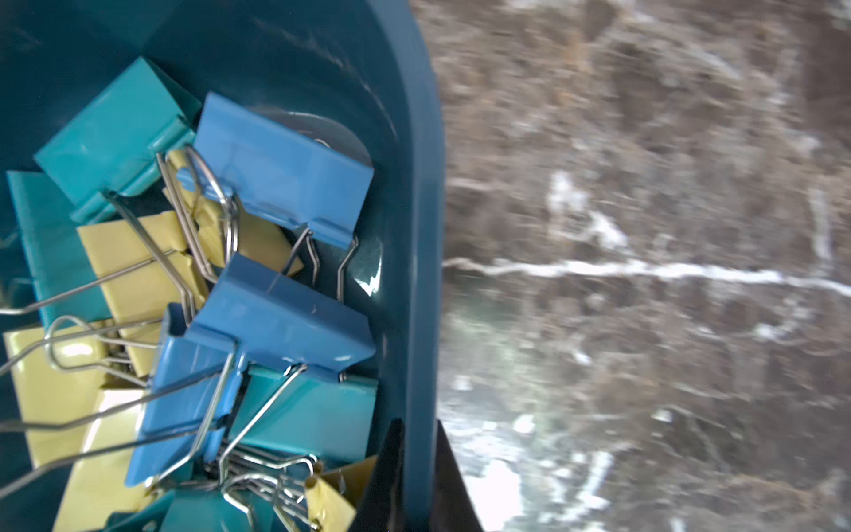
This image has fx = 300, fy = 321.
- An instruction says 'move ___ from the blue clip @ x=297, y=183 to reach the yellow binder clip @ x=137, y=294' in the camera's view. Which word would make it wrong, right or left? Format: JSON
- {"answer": "right"}
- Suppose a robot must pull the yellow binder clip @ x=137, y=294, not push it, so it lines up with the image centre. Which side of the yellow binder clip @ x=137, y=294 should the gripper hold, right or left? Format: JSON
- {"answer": "right"}
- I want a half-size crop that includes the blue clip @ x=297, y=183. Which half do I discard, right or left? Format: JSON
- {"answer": "right"}
